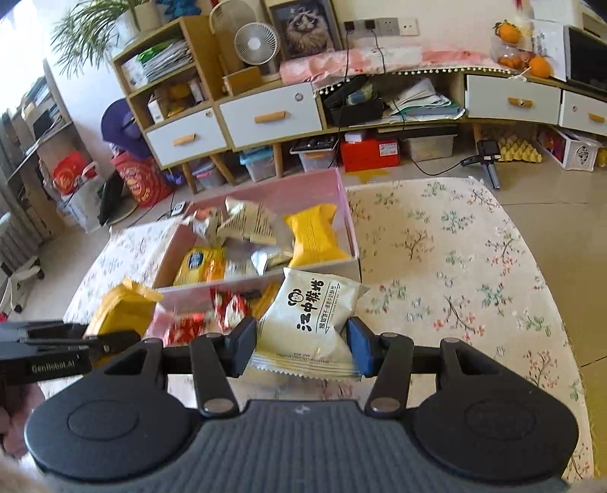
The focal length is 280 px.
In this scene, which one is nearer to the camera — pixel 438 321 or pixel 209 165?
pixel 438 321

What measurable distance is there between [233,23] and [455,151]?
1.071m

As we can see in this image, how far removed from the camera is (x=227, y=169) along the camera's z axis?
46.84 inches

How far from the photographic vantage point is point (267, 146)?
1119 millimetres

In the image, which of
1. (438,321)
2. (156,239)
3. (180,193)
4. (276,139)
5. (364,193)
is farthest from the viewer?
(180,193)

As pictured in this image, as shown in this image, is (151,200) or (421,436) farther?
(151,200)

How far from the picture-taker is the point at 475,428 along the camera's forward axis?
0.138 feet

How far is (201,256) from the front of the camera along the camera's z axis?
0.358 meters

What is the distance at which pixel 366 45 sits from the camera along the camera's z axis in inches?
35.07

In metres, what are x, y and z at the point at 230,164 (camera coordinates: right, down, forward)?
(-0.316, -0.421, 1.195)

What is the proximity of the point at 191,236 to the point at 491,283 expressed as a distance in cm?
41.8

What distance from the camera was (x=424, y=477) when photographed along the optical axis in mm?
34

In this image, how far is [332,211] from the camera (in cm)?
35.4

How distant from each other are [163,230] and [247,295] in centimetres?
30.0

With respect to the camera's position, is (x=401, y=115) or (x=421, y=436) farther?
(x=401, y=115)

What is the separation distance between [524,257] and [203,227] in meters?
0.414

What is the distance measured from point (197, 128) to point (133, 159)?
0.447 metres

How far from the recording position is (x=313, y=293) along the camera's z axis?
139 millimetres

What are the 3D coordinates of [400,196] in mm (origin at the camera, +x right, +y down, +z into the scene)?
(147, -91, 393)

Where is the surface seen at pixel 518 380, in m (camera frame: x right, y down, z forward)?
(0.059, 0.033, 0.054)

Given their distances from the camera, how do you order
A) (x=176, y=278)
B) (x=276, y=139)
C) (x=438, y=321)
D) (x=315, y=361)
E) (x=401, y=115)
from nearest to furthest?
(x=315, y=361)
(x=438, y=321)
(x=176, y=278)
(x=401, y=115)
(x=276, y=139)

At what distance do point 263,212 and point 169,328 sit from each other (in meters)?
0.187

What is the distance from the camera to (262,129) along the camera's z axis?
0.989m
